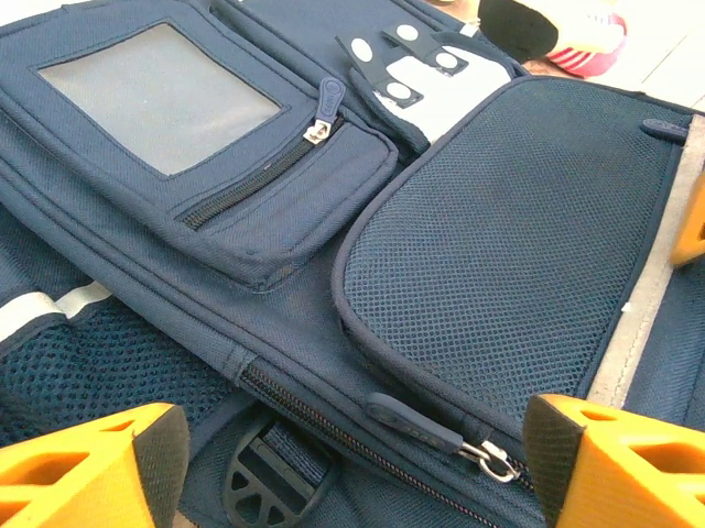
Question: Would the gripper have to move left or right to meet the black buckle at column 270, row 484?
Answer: Left.

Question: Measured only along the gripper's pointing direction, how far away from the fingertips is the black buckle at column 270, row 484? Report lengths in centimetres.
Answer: Roughly 1.4cm.

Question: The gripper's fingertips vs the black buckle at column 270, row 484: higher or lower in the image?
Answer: Higher.

